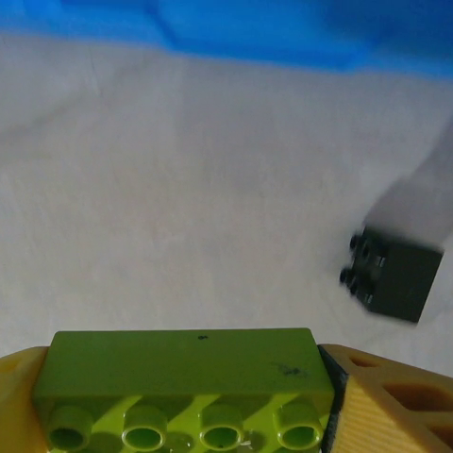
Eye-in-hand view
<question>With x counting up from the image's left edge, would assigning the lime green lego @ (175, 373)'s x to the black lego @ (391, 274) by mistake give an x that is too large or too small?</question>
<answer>Too small</answer>
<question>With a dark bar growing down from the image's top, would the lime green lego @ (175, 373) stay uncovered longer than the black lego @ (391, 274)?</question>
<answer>Yes</answer>
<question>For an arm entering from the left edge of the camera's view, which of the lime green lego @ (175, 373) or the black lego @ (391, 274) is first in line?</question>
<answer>The lime green lego</answer>
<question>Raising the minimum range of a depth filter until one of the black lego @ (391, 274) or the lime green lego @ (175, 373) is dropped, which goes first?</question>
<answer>The lime green lego</answer>
